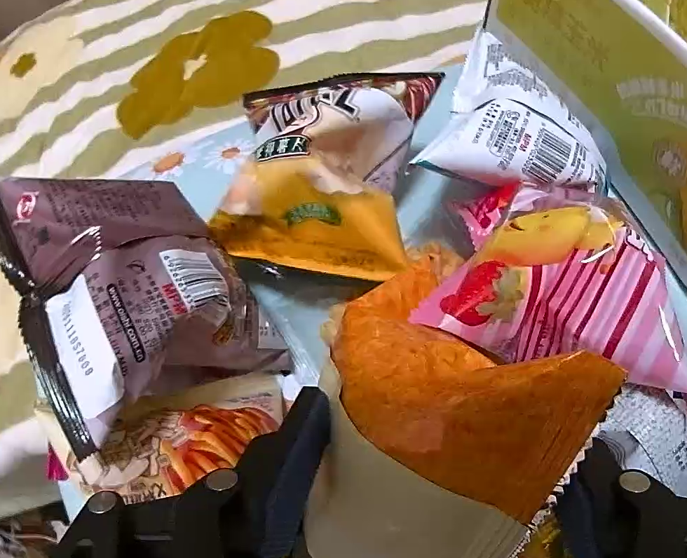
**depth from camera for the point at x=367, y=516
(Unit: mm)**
103 mm.

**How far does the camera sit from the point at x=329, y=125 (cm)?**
Estimated at 18.2 cm.

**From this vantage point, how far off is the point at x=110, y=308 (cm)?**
12.3 cm or so.

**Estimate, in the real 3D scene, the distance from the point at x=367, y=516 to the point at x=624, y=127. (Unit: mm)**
Roughly 252 mm in a straight line.

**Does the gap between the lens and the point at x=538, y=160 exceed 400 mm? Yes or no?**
No

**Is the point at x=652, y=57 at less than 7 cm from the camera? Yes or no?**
No

